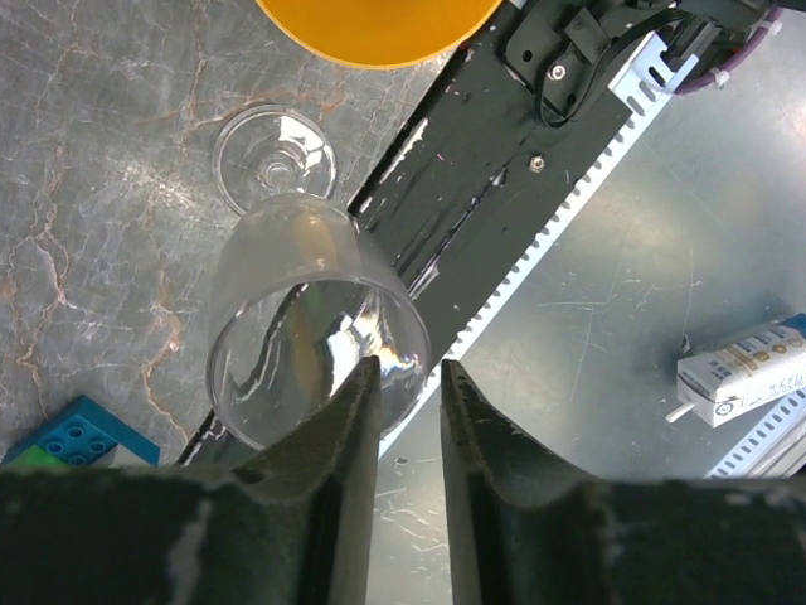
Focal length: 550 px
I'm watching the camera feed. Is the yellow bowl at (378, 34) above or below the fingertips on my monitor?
above
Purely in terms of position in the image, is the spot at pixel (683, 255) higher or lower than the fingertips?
higher
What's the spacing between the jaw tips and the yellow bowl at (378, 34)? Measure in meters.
0.094
